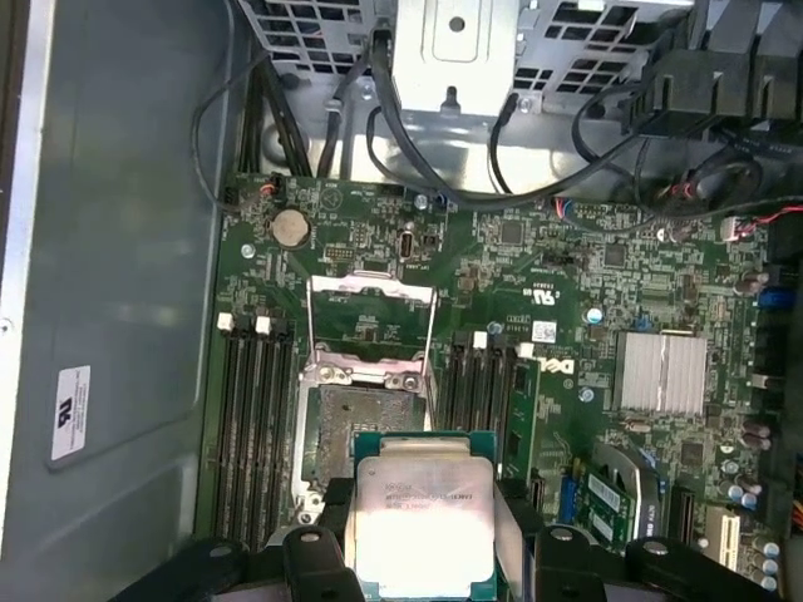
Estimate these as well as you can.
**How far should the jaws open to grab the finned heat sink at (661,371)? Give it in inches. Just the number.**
1.8

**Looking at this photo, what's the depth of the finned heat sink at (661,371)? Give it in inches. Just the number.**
10.4

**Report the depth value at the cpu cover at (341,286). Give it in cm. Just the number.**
23.4

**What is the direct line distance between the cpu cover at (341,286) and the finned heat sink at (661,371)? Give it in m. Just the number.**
0.175

